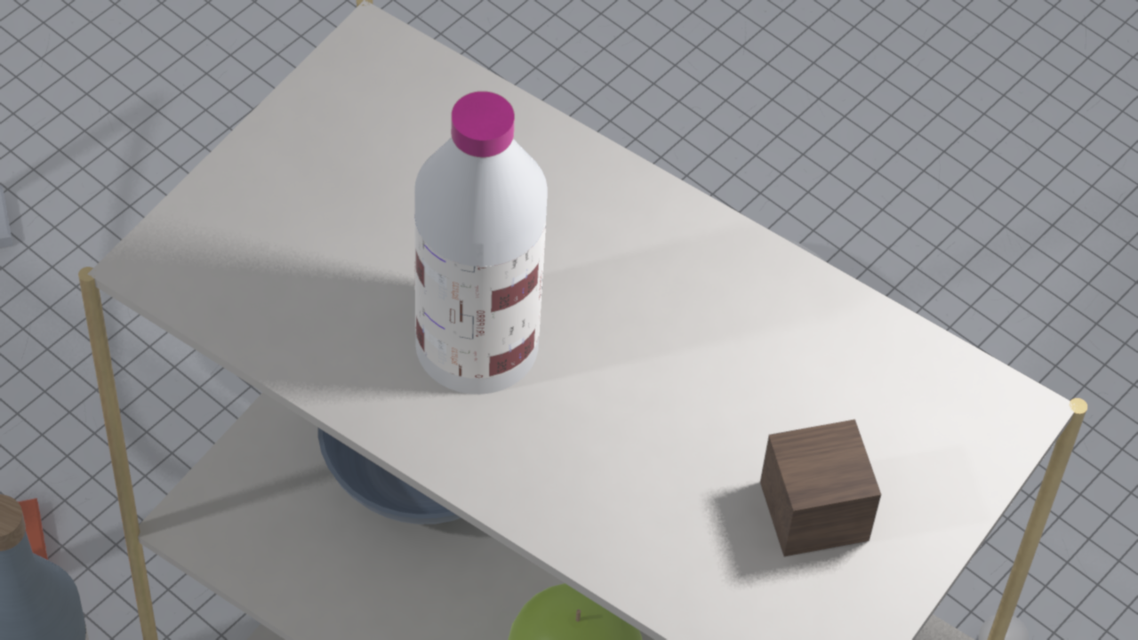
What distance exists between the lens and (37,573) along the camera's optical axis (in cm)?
171.6

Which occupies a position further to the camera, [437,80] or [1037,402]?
[437,80]

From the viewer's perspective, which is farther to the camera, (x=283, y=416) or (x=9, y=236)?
(x=9, y=236)

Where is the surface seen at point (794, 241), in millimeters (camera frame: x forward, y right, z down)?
(2115, 173, -60)

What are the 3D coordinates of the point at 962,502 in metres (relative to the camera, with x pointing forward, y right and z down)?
(1.406, 0.201, 0.093)

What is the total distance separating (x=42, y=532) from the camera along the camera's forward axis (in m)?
1.987

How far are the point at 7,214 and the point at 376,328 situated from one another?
31.17 inches

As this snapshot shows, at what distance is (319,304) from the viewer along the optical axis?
57.49 inches

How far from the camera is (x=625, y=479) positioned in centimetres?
140.6

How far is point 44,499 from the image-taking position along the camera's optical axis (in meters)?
2.019

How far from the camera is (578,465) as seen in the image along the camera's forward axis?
1409mm

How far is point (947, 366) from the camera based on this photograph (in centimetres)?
145.4

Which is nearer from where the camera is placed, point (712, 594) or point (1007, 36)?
point (712, 594)

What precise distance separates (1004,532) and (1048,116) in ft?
1.328

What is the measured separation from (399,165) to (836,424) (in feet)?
0.983

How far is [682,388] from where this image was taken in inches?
56.65

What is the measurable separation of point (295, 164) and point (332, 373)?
14.1 centimetres
